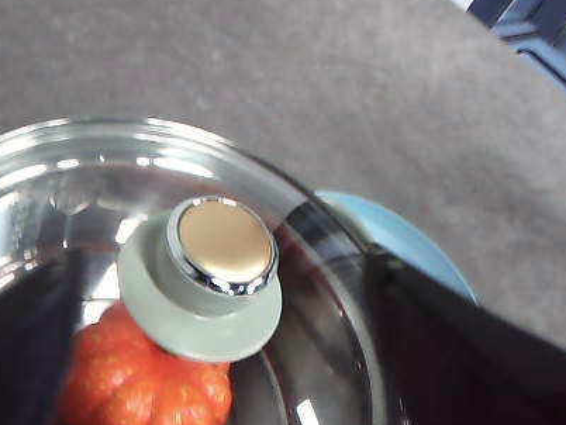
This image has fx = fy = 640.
When a scanner sweeps this picture from top to bottom, does it reach the knob earlier than the pumpkin?
yes
If this photo were flipped vertically, which side would the pumpkin be on, left or right?
left
Would turning the camera right swing it away from or toward the pumpkin?
away from
